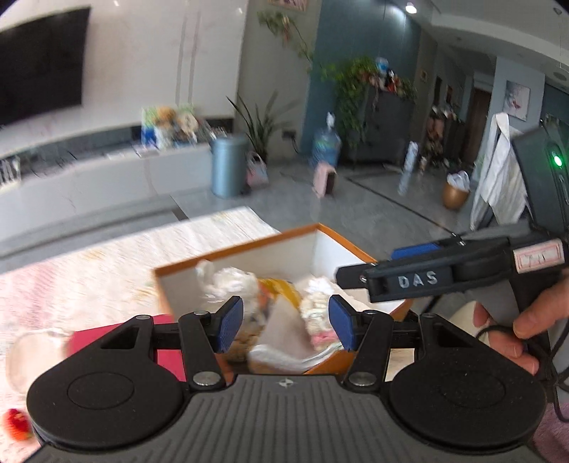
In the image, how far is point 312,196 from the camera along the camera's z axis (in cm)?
193.5

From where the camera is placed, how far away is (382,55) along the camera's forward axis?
8.246 feet

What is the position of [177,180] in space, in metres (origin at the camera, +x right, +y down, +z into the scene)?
(-0.731, -0.390, 1.668)

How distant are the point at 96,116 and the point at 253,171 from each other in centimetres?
120.9

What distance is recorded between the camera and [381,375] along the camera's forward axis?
0.199ft

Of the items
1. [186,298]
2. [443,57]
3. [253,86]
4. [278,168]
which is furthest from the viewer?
[443,57]

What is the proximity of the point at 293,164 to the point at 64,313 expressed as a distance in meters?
2.457

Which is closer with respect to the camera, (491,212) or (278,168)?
(491,212)

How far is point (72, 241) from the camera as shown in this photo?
1115 millimetres

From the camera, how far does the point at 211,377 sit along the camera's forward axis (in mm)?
60

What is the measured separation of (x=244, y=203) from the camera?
1692 millimetres

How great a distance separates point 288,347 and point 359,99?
8.789 ft

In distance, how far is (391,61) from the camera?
8.688 feet

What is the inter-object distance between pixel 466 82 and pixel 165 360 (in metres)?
6.593

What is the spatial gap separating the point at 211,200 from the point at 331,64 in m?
1.700

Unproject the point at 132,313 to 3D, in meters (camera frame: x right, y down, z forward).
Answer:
(-0.245, 0.120, 0.363)

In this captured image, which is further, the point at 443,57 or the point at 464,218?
the point at 443,57

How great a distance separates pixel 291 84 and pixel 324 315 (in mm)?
2325

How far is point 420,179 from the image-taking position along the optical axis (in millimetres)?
2940

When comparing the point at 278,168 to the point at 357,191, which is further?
the point at 278,168

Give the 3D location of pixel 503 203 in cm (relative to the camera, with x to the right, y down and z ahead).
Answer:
(74.3, -11.7, 67.0)

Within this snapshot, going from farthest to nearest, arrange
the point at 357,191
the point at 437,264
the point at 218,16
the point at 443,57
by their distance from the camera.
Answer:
the point at 443,57
the point at 357,191
the point at 218,16
the point at 437,264

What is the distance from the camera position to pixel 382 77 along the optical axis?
2.444m
